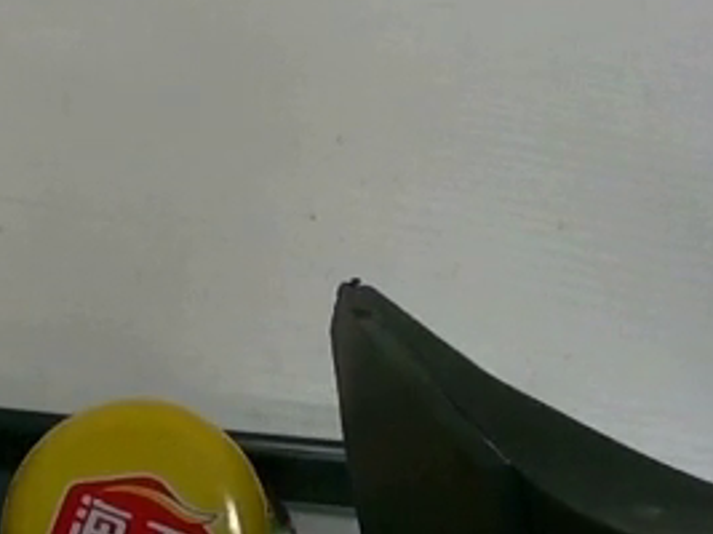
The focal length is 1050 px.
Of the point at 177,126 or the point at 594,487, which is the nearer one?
the point at 594,487

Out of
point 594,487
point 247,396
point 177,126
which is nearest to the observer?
point 594,487

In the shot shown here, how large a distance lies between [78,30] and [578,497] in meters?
0.317

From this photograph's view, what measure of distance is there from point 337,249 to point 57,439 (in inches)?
8.54

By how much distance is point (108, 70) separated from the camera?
35.4cm

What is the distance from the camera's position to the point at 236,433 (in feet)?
1.020

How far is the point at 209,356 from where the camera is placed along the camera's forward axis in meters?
0.327

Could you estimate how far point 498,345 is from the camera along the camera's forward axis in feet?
1.110

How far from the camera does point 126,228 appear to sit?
0.337 m

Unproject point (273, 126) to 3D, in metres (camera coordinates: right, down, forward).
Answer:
(-0.028, -0.047, 0.354)

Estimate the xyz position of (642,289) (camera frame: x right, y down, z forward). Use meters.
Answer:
(0.087, 0.006, 0.349)

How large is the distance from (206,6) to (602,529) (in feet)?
1.058

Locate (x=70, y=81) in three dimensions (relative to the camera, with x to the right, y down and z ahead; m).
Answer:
(-0.099, -0.064, 0.351)

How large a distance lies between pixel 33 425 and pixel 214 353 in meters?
0.062

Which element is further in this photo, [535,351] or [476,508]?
[535,351]

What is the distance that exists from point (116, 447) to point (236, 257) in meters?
0.211

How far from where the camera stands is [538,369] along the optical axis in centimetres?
33.7

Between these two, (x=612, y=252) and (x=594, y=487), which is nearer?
(x=594, y=487)

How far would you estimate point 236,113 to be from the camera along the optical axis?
354mm

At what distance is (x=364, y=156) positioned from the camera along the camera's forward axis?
1.160ft

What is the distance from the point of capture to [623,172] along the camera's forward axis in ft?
1.187

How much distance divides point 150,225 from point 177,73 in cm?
5.7

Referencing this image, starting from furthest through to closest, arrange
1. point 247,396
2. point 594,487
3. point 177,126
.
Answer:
point 177,126 → point 247,396 → point 594,487
